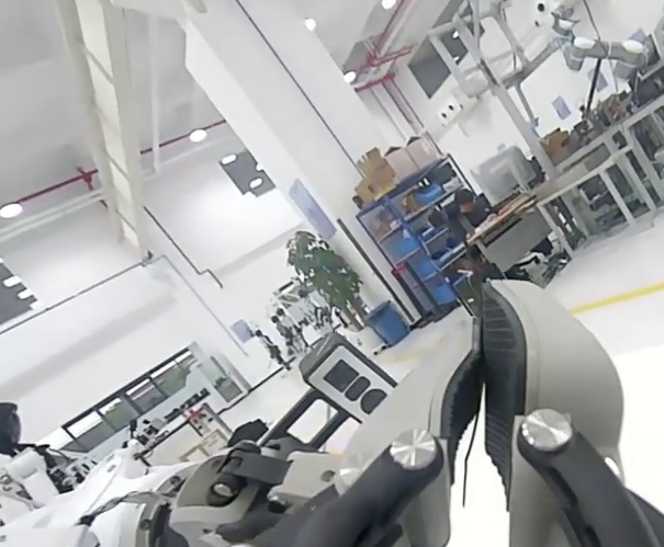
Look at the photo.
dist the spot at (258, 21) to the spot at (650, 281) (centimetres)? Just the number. 434.1
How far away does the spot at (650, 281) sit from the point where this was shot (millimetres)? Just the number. 2412
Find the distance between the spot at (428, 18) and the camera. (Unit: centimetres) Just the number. 761.6
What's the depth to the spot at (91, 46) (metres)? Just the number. 6.360
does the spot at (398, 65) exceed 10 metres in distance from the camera no
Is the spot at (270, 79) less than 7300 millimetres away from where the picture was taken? yes
